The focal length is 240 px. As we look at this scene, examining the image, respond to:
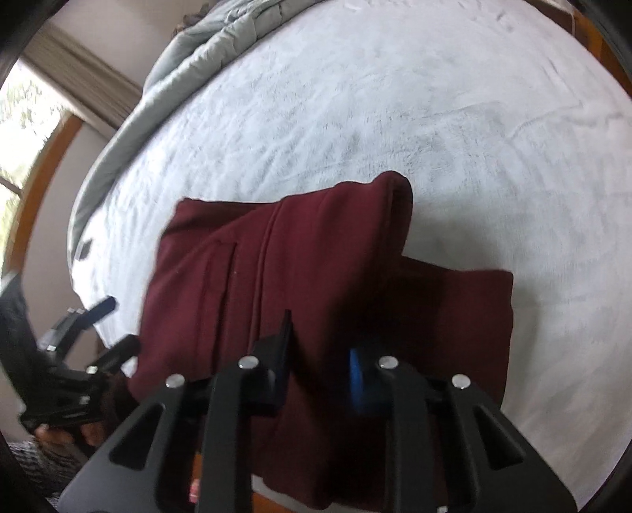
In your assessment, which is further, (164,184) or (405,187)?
(164,184)

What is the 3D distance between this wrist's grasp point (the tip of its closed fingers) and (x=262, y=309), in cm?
3.4

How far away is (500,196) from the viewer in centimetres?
15.1

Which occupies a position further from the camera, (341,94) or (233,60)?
(233,60)

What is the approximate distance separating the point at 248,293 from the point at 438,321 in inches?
4.41

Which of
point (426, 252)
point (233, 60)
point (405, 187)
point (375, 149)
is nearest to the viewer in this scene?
point (405, 187)

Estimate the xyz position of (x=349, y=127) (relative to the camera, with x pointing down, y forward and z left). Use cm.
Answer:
(-15.2, 24.5, -3.7)

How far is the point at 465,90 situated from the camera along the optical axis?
19.6cm

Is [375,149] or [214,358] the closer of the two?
[214,358]

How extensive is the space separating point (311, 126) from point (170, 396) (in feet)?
1.012

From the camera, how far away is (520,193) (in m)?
0.143

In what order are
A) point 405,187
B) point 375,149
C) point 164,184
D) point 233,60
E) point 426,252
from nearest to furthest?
point 405,187, point 426,252, point 375,149, point 164,184, point 233,60

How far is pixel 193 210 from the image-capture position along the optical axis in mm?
210

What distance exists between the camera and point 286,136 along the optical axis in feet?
0.955

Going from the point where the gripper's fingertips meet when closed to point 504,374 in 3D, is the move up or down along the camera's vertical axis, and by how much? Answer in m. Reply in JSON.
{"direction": "down", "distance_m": 0.030}

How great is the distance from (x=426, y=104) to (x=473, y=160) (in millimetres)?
97

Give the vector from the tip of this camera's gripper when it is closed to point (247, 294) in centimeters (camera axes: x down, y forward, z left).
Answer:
(-1.6, 1.5, 4.4)

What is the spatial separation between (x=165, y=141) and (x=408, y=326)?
0.715m

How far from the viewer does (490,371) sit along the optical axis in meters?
0.098

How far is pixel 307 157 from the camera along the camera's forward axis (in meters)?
0.255

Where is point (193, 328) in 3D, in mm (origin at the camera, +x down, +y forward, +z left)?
(46, 146, 84)

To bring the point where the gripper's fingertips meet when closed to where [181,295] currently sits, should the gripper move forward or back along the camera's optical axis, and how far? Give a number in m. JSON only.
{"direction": "forward", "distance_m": 0.037}

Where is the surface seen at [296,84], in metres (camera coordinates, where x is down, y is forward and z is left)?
(-0.319, 0.353, 0.037)

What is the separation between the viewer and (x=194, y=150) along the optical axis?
15.93 inches

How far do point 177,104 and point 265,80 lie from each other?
43.4 cm

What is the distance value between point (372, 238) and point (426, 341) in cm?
6.3

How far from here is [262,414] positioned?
68 millimetres
